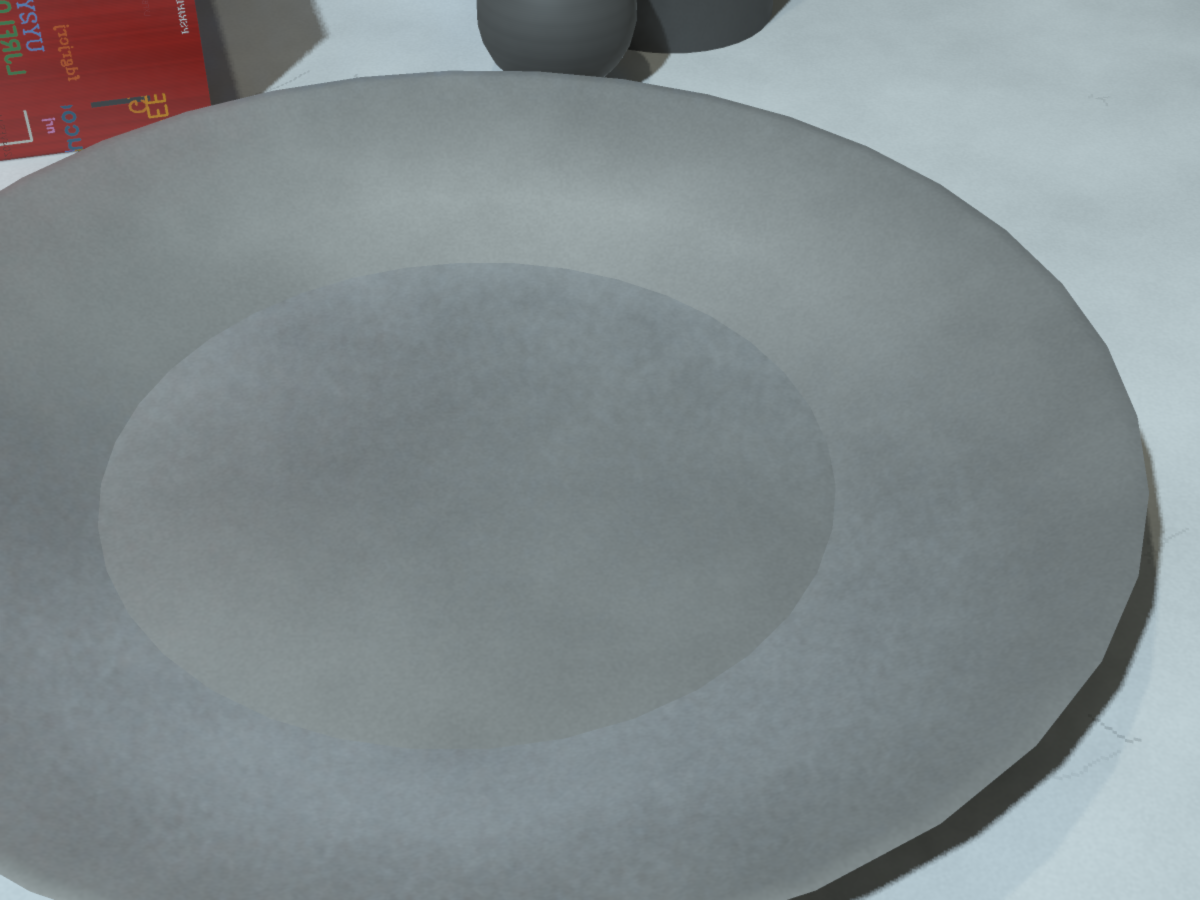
[INFO] the plate @ x=529, y=499 depth (from camera) (mm): 281
[INFO] Euclidean the plate @ x=529, y=499–point x=935, y=294 (mm): 91
[INFO] depth excess of point x=869, y=418 over point x=1020, y=577 (mm): 46
[INFO] Distance (point x=365, y=438, point x=545, y=75) (mm): 111
[INFO] Euclidean distance point x=304, y=298 to point x=248, y=399 (mm): 34
[INFO] point x=545, y=75 camera range (mm): 361
